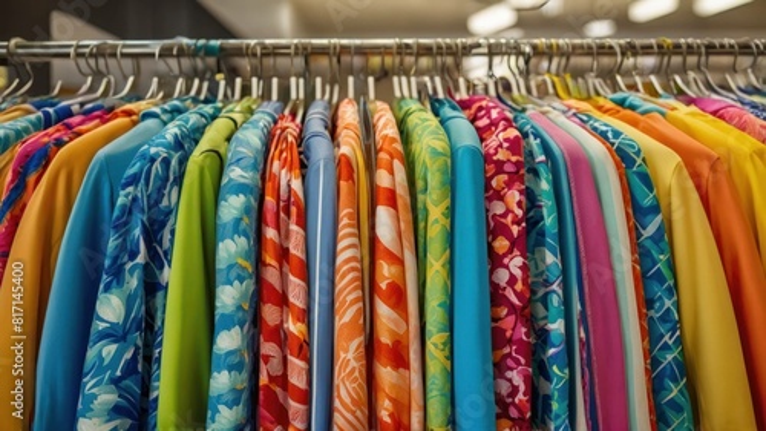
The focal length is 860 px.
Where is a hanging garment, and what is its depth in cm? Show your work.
Pixel: (396, 286)
Edges: (386, 105), (402, 427)
Span in the image = √((402 − 386)² + (427 − 105)²) = 322 px
Real span ≈ 54.2 cm
Depth = focal length × real span / span in the image = 860 × 54.2 / 322 = 144.8 cm
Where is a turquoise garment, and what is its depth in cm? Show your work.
Pixel: (238, 273)
Edges: (225, 427), (262, 105)
Span in the image = √((262 − 225)² + (427 − 105)²) = 324 px
Real span ≈ 54.0 cm
Depth = focal length × real span / span in the image = 860 × 54.0 / 324 = 143.3 cm
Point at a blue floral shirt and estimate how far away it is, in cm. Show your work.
Pixel: (138, 282)
Edges: (104, 427), (178, 117)
Span in the image = √((178 − 104)² + (427 − 117)²) = 319 px
Real span ≈ 53.6 cm
Depth = focal length × real span / span in the image = 860 × 53.6 / 319 = 144.5 cm
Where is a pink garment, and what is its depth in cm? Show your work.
Pixel: (507, 259)
Edges: (492, 100), (517, 428)
Span in the image = √((517 − 492)² + (428 − 100)²) = 329 px
Real span ≈ 57.3 cm
Depth = focal length × real span / span in the image = 860 × 57.3 / 329 = 149.8 cm
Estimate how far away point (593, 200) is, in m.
1.54
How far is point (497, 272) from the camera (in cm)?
149.9
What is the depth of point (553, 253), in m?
1.51
